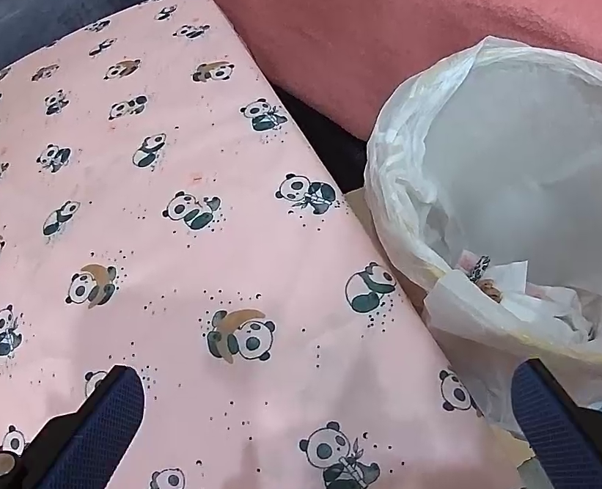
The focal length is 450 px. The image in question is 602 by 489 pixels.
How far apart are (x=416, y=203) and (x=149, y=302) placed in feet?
0.502

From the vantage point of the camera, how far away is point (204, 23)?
39.7 centimetres

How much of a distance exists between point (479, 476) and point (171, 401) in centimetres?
14.6

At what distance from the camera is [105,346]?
0.739 feet

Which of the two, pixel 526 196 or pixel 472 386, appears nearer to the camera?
pixel 472 386

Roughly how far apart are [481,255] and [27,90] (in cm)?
50.8

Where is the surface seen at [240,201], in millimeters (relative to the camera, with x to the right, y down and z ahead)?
(-36, -25, 264)

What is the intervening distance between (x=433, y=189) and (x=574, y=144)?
184 millimetres

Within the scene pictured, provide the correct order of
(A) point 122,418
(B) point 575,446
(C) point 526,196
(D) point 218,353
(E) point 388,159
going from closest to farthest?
(B) point 575,446
(A) point 122,418
(D) point 218,353
(E) point 388,159
(C) point 526,196

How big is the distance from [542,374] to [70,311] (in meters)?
0.242

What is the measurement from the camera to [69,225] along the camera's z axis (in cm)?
27.6

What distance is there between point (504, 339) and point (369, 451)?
0.256ft

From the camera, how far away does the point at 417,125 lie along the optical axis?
10.60 inches

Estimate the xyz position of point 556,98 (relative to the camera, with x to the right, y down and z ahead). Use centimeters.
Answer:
(20.3, -11.7, 30.7)

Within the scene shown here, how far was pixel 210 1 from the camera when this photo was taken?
16.93 inches

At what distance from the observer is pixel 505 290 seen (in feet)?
1.271

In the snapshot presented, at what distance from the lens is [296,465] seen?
0.182 m

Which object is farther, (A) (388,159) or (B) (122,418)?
(A) (388,159)

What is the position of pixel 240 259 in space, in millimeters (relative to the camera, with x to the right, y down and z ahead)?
(-33, 8, 243)

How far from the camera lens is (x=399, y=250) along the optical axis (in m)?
0.220

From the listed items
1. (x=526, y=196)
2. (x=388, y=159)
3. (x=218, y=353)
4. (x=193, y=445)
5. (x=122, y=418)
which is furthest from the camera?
(x=526, y=196)

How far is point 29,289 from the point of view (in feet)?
0.829

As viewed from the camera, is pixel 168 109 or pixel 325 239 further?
pixel 168 109
